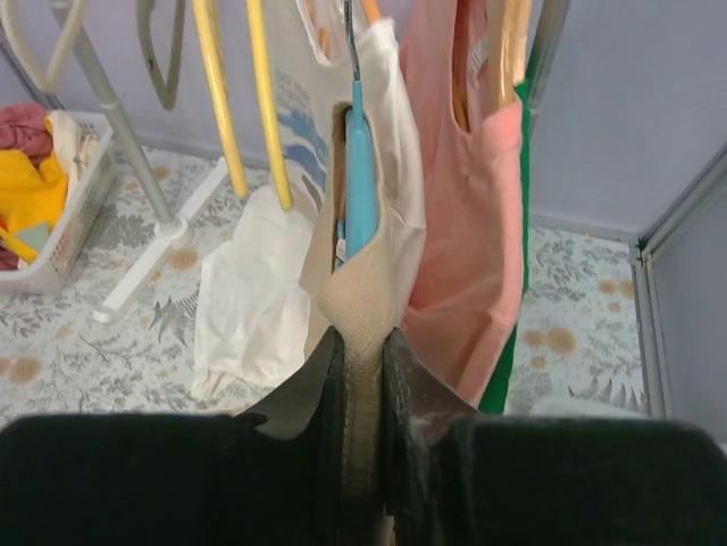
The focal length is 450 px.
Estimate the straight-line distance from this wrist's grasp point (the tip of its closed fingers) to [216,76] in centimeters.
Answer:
23.4

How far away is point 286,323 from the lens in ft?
2.104

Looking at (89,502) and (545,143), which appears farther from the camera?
(545,143)

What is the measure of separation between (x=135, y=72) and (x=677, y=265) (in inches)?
38.79

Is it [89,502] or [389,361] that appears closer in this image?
[89,502]

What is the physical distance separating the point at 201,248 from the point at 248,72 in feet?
0.993

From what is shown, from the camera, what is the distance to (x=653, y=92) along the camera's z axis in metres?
0.603

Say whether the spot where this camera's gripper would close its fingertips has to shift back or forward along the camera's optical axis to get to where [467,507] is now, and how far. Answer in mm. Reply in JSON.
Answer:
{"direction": "back", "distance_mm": 111}

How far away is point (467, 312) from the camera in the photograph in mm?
360

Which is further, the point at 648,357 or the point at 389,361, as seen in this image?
the point at 648,357

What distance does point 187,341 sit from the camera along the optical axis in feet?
2.140

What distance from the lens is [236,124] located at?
830mm

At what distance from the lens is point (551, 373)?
642 mm

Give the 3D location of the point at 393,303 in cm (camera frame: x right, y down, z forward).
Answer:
(0.8, 0.8, 14.5)

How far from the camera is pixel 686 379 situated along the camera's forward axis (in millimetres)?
638

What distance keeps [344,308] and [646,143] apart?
714 millimetres

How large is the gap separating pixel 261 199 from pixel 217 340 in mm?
262

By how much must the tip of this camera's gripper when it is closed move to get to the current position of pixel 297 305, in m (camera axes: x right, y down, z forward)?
(-0.103, 0.021, 0.505)

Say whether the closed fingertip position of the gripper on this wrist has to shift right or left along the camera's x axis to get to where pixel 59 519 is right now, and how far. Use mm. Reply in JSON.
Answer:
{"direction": "left", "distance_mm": 20}

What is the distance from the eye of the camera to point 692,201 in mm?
695

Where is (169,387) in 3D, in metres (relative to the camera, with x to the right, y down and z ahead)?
(-0.275, 0.151, 0.614)

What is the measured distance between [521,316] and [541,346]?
0.054 metres

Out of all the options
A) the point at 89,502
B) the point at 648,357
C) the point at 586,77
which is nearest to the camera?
the point at 89,502

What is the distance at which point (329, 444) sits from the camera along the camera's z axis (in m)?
0.081

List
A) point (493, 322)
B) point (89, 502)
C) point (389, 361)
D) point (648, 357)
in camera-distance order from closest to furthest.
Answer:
point (89, 502) < point (389, 361) < point (493, 322) < point (648, 357)

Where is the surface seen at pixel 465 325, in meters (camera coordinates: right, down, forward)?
(0.082, 0.040, 0.374)

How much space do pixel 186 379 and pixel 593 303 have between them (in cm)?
63.2
